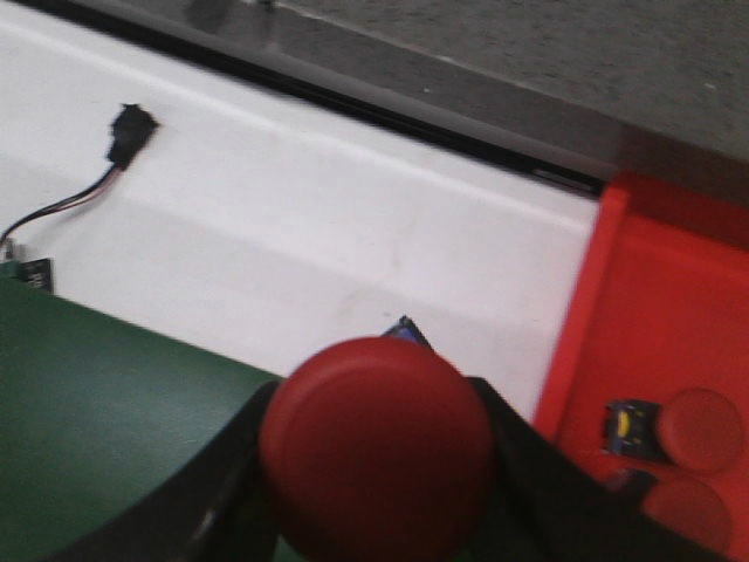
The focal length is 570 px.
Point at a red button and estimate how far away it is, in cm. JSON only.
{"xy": [698, 426], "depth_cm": 25.9}
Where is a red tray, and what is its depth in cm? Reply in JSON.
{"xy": [657, 327], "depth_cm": 34.4}
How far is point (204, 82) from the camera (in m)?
0.396
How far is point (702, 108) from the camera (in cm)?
28.7
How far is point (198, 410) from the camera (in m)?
0.260
